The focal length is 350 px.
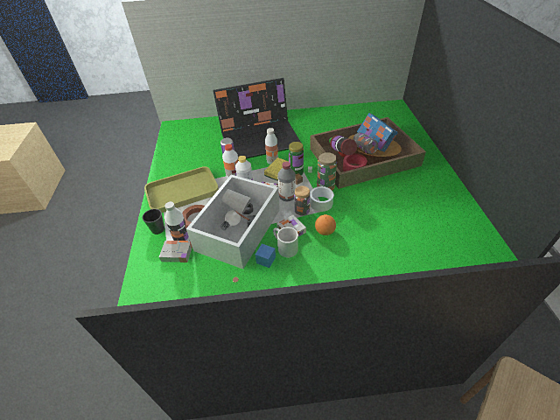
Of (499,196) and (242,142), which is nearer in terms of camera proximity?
(499,196)

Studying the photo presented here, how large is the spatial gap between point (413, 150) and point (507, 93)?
0.441 meters

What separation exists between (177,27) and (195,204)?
0.808 meters

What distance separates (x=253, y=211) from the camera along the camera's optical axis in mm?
1372

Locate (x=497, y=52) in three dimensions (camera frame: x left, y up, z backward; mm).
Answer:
(-722, 524, -1164)

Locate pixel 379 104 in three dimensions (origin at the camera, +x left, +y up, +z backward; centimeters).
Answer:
(-53.9, 57.3, -190.5)

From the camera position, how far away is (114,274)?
2.156 metres

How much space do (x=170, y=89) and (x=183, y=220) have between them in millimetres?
864

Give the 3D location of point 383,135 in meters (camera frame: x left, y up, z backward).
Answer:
(-0.447, 0.322, -1.511)

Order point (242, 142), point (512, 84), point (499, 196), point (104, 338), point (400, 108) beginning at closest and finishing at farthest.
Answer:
1. point (104, 338)
2. point (512, 84)
3. point (499, 196)
4. point (242, 142)
5. point (400, 108)

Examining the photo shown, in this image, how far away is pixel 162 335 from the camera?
0.998m

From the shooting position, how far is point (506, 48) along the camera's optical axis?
3.685ft

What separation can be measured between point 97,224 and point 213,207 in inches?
62.12

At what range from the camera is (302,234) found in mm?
1279

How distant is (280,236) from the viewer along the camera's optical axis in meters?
1.216

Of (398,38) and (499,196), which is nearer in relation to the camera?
(499,196)

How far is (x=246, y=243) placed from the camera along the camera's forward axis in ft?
3.772

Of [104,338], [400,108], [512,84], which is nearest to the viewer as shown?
[104,338]

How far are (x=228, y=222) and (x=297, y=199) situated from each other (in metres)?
0.264

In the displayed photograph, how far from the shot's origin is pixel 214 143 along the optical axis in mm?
1707

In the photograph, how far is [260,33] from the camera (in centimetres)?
161.3

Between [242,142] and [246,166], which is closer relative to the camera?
[246,166]

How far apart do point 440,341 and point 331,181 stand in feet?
2.310
